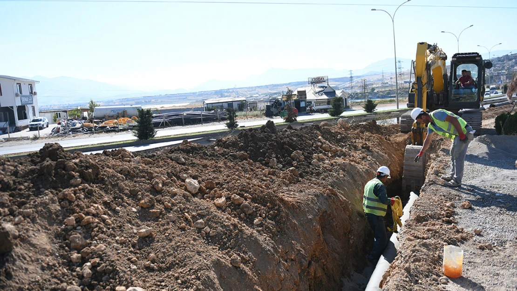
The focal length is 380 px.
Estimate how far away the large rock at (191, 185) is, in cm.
695.3
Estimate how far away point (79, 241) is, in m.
4.883
